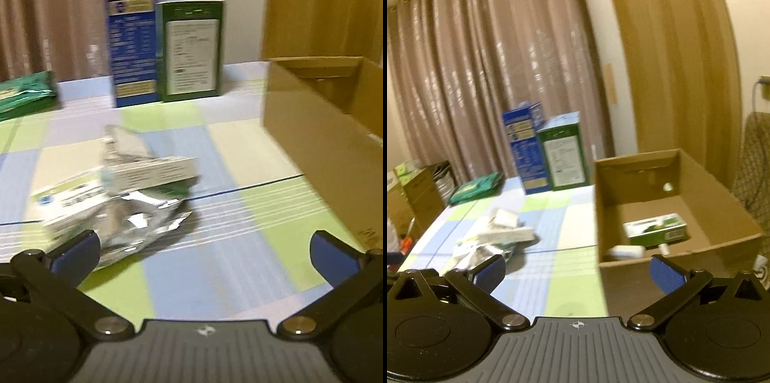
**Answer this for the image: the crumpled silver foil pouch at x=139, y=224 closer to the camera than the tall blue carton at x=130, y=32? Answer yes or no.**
yes

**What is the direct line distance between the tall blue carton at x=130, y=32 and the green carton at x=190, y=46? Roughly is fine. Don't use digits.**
eleven centimetres

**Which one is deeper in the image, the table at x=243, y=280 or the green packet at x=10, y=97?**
the green packet

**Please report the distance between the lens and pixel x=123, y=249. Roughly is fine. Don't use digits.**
thirty-three centimetres

